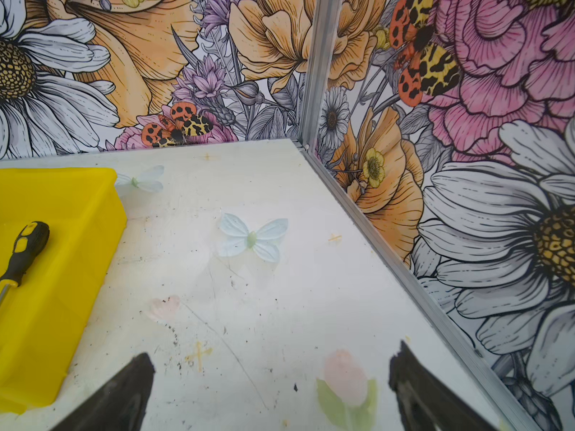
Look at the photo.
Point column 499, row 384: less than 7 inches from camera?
no
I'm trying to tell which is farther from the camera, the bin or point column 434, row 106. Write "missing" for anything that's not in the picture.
point column 434, row 106
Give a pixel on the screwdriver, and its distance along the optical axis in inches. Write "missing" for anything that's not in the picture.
column 8, row 276, 9 inches
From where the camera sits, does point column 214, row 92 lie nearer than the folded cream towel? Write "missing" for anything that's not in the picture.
missing
